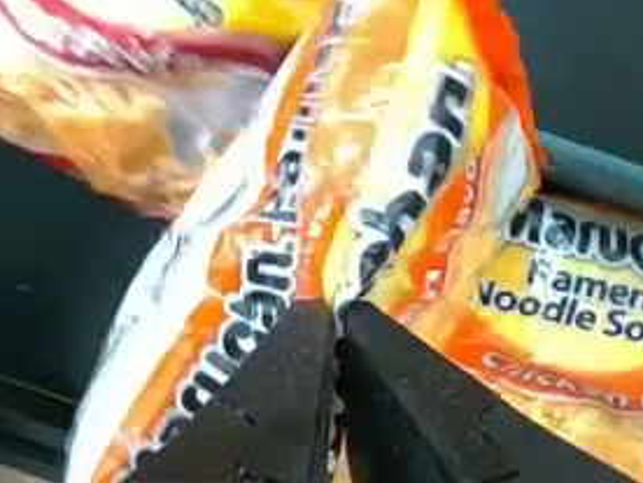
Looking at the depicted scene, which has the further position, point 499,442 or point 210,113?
point 210,113

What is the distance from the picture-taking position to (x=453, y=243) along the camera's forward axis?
0.13m

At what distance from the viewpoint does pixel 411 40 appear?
0.12 m

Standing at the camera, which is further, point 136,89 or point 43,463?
point 43,463

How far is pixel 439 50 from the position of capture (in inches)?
4.80

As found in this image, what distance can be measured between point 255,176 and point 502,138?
0.04 metres

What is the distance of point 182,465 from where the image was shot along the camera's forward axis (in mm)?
62

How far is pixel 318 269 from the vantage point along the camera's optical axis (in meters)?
0.11

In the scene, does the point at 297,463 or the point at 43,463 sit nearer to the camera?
the point at 297,463

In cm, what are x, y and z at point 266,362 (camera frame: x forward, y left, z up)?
(8.3, 0.6, -1.3)

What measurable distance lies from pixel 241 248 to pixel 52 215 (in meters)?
0.16

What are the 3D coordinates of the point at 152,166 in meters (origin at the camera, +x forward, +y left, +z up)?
(0.224, 0.051, 0.023)

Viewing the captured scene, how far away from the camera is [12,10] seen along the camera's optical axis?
20.5 cm

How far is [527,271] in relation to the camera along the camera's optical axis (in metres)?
0.20

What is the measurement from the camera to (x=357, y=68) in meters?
0.12

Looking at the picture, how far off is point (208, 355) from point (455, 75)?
59 millimetres

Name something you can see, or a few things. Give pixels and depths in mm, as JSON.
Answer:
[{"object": "orange Maruchan packet", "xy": [376, 173], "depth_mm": 116}]

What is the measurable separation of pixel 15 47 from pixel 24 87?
0.037 feet
